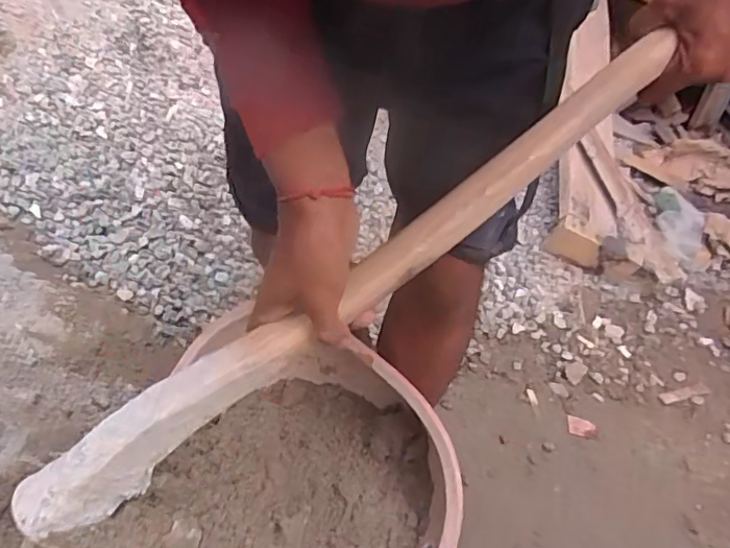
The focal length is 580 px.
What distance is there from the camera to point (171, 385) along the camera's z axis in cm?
44.3

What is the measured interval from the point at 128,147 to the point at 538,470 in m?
0.988

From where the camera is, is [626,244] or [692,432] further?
[626,244]

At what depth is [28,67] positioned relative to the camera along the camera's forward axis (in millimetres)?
1175

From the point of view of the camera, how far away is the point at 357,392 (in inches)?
31.56

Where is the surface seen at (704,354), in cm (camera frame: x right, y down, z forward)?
(75.4, 18.2, 134.4)

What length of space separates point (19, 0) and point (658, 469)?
62.18 inches

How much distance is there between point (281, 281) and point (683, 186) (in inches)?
64.38

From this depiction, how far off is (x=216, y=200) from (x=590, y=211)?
82.5 centimetres

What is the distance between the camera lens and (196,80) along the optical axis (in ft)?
4.152

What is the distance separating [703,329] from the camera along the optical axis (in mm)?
1394

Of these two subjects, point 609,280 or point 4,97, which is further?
point 609,280

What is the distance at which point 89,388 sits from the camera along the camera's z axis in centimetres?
83.9

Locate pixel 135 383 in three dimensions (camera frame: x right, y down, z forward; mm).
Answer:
(-365, 174, 898)

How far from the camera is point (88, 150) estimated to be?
3.693 ft

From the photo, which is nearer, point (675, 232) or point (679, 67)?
point (679, 67)

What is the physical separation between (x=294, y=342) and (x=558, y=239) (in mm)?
1066

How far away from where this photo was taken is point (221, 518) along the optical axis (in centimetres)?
49.6

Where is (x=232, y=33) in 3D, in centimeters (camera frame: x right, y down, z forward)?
(-8.9, -15.9, 39.2)

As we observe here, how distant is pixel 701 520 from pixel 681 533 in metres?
0.057

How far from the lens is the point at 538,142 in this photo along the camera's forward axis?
48.2 centimetres

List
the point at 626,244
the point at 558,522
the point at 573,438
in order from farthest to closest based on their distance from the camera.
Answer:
the point at 626,244, the point at 573,438, the point at 558,522

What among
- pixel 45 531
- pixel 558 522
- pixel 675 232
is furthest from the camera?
pixel 675 232
